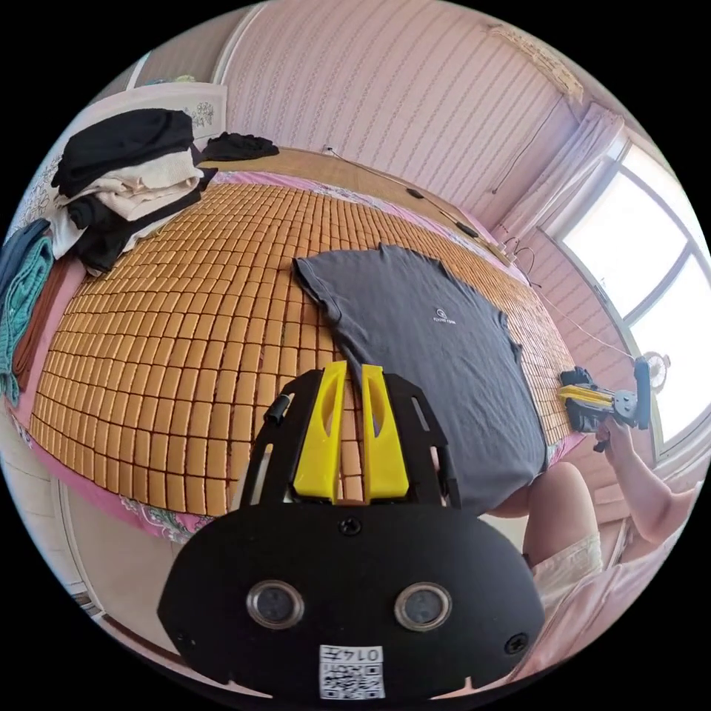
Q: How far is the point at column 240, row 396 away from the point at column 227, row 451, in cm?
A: About 7.8 cm, straight-line.
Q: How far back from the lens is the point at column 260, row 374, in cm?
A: I'd say 29.3 cm.
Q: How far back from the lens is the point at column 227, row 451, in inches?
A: I'd estimate 8.9 in.
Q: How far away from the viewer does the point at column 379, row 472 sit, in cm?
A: Close to 6.6 cm.
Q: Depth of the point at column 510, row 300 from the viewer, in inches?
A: Around 34.3 in.
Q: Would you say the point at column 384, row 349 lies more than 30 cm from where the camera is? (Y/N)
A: Y
